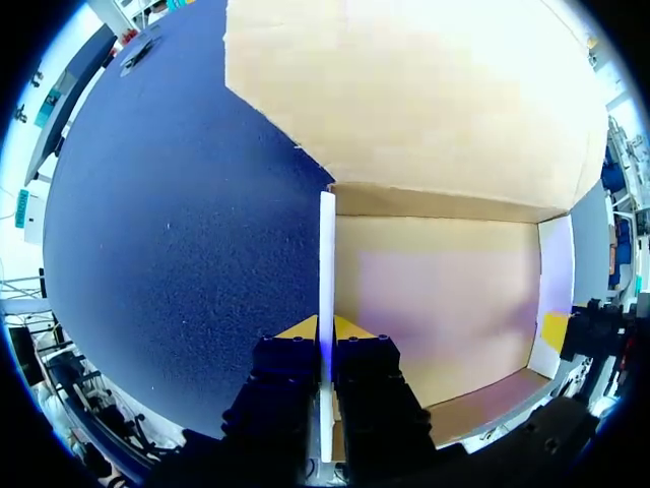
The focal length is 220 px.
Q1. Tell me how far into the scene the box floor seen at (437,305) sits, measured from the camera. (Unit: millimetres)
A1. 109

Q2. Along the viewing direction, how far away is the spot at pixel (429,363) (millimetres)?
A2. 108

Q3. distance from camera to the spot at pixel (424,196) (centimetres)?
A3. 11.1

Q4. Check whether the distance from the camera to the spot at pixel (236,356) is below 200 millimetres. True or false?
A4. True.

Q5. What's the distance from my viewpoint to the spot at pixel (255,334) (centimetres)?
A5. 11.1

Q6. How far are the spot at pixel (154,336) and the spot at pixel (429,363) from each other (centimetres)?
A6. 19.3

